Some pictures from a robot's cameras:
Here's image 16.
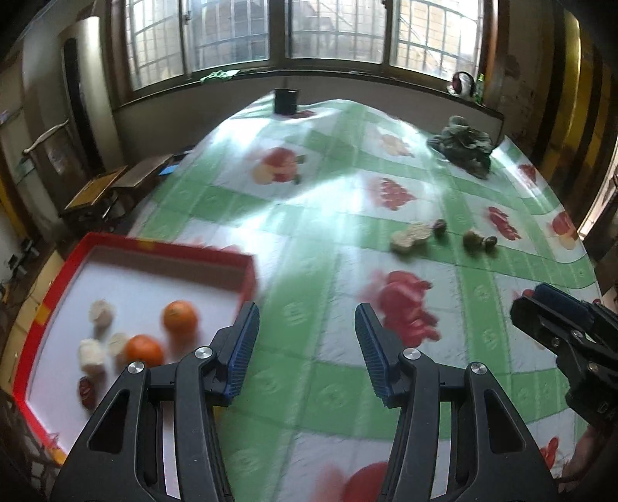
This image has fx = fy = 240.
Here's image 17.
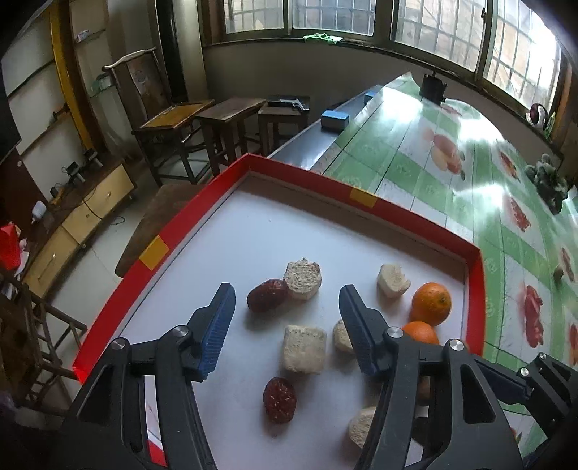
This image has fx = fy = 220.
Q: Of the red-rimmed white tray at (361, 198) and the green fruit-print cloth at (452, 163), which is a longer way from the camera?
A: the green fruit-print cloth
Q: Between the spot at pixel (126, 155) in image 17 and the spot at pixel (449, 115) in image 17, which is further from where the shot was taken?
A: the spot at pixel (126, 155) in image 17
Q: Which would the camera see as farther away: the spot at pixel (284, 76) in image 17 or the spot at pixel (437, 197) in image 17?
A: the spot at pixel (284, 76) in image 17
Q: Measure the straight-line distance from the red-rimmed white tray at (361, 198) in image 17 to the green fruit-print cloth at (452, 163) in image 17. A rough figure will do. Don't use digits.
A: nine inches
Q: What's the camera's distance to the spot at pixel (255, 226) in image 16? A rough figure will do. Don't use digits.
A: eleven inches
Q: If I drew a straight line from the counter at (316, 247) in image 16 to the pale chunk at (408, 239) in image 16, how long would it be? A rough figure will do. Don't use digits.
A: four inches
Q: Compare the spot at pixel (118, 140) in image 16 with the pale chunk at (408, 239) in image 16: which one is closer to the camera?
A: the pale chunk at (408, 239) in image 16
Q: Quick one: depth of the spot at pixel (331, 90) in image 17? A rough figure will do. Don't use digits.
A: forty-six inches
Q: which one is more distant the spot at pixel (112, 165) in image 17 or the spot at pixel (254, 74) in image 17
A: the spot at pixel (254, 74) in image 17
